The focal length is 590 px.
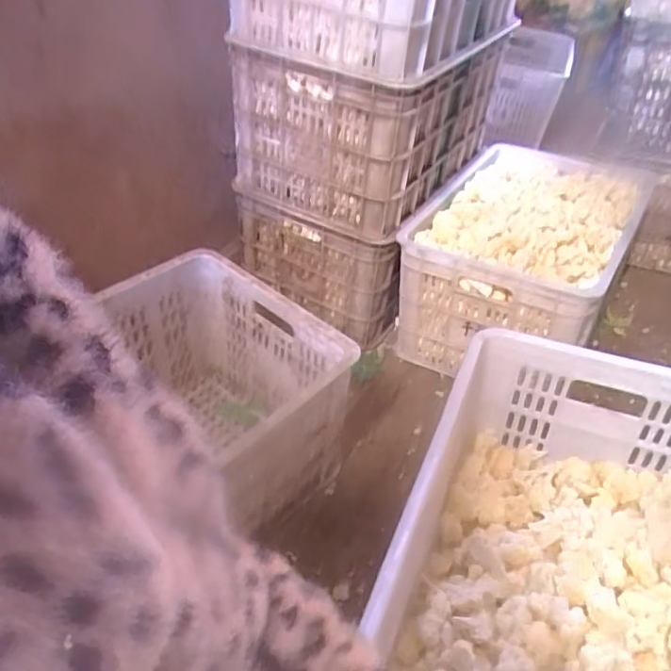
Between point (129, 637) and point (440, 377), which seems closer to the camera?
point (129, 637)

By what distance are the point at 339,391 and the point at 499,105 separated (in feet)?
3.899

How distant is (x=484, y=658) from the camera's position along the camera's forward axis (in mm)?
613

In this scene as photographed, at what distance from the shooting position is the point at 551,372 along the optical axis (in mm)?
781

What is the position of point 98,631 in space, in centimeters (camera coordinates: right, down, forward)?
(-5.2, 6.5, 12.8)

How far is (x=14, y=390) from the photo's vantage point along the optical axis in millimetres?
134

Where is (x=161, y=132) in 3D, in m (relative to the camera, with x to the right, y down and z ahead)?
(-0.313, -0.365, 1.058)

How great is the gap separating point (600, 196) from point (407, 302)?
0.429m

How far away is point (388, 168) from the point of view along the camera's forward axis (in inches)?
38.03

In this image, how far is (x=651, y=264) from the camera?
56.16 inches

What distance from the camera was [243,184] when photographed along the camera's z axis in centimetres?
120.9

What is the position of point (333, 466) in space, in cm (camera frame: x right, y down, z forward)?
(-0.4, 22.2, 99.3)

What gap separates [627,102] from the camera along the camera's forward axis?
1256 millimetres

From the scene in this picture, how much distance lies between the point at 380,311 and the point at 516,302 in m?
0.314

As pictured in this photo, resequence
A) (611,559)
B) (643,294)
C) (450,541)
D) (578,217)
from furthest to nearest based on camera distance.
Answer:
(643,294), (578,217), (450,541), (611,559)

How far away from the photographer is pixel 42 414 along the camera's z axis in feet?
0.451

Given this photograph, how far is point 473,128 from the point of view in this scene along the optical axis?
1178mm

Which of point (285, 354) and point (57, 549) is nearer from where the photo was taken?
point (57, 549)

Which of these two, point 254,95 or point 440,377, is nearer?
point 254,95

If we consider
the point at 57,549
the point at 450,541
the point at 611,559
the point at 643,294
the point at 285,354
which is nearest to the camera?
the point at 57,549

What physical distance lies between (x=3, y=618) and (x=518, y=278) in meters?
0.935

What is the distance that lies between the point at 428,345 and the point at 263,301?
1.268 ft

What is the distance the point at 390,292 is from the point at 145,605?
3.636ft
